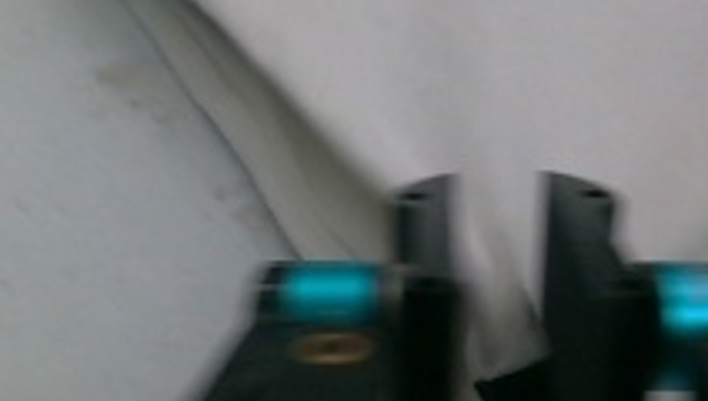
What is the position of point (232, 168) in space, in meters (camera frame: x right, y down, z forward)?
(-0.025, -0.007, 0.158)

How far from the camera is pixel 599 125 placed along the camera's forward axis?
0.580 feet

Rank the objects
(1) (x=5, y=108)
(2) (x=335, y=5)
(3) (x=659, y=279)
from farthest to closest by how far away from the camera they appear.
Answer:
(2) (x=335, y=5)
(1) (x=5, y=108)
(3) (x=659, y=279)

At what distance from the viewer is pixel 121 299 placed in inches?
5.40

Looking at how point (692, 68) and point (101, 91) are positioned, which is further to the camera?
point (692, 68)

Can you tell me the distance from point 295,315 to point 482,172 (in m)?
0.088

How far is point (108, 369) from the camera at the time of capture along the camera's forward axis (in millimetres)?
128

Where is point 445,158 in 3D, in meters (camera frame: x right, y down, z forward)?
(0.021, -0.009, 0.161)

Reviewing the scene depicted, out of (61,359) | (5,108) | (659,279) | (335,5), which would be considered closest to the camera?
(659,279)

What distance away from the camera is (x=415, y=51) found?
0.601ft

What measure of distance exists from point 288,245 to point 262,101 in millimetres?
40

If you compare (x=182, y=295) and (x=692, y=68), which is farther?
(x=692, y=68)

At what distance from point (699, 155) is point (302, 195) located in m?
0.100

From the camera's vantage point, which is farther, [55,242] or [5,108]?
[5,108]

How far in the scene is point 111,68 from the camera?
176 millimetres

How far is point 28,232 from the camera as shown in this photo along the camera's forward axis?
14.5 centimetres

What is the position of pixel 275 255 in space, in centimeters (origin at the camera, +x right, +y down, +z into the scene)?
(-1.5, 1.1, 14.3)

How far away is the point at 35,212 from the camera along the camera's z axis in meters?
0.148

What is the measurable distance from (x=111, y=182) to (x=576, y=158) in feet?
0.337

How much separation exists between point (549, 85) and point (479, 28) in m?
0.025

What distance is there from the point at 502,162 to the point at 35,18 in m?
0.117

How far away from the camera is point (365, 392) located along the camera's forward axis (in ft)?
0.211

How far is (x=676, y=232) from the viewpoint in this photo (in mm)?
157
